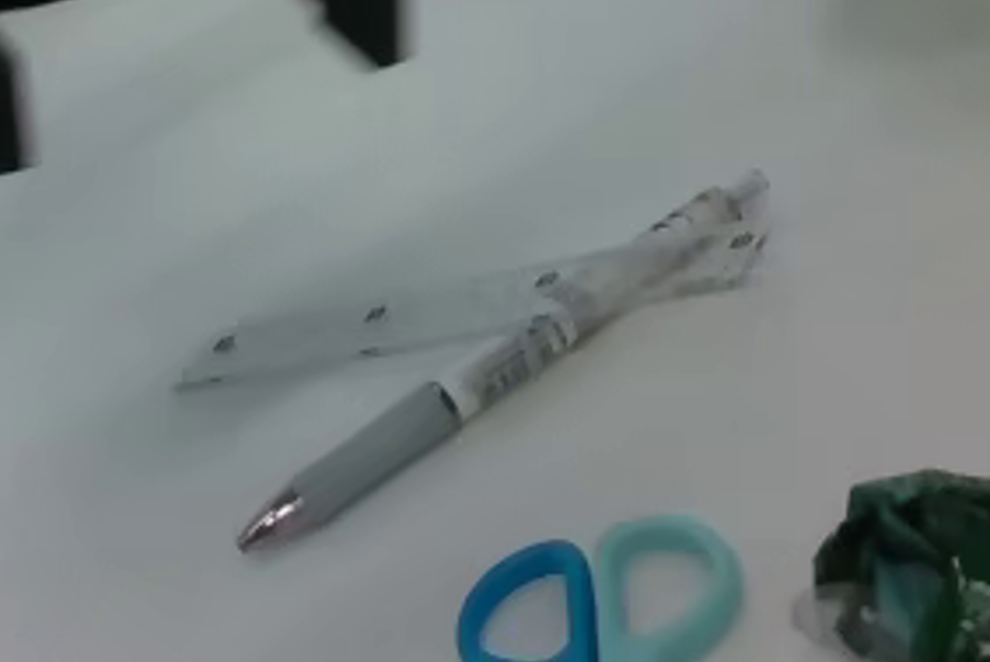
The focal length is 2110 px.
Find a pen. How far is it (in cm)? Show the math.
Pixel: (442, 404)
Opposite edges: (246, 551), (761, 176)
Apparent span = sqrt((761 - 246)^2 + (551 - 176)^2) = 637 px
True span ≈ 14.9 cm
Depth = focal length * true span / apparent span = 2110 * 14.9 / 637 = 49.4 cm
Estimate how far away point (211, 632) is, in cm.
43.5
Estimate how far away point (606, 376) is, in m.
0.46
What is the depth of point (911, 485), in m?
0.34
